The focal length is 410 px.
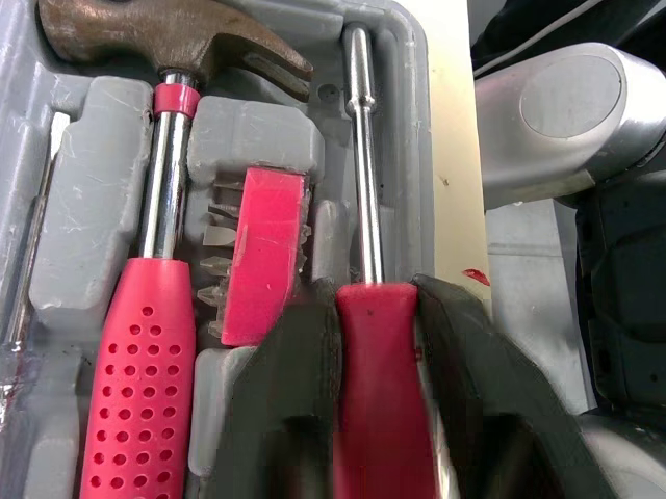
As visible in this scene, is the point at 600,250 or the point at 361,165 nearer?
the point at 361,165

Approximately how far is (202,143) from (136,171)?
1.8 centimetres

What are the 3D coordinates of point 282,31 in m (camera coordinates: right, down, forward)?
(-0.017, -0.068, 0.124)

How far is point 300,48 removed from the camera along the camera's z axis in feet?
0.415

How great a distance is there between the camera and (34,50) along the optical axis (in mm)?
104

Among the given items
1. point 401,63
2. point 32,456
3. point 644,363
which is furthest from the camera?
point 644,363

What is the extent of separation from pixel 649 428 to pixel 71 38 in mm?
295

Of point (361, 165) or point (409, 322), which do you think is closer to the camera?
point (409, 322)

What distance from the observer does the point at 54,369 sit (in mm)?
94

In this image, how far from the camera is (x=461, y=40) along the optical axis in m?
0.158

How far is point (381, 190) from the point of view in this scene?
0.118 m

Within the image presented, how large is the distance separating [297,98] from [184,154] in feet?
0.123

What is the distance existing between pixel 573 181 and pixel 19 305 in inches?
10.89

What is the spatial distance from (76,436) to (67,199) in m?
0.055

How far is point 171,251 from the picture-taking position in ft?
0.333

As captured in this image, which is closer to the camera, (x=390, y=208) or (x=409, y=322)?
(x=409, y=322)

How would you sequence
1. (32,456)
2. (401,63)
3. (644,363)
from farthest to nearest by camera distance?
(644,363), (401,63), (32,456)

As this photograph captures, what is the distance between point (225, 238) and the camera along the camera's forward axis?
4.09 inches

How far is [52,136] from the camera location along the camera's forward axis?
10.3 cm

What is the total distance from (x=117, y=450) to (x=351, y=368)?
0.174 feet

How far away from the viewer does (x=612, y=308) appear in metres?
0.227

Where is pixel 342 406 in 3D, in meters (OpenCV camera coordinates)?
(0.001, 0.031, 0.083)

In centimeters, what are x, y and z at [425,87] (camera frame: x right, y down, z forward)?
(2.6, -5.0, 12.2)
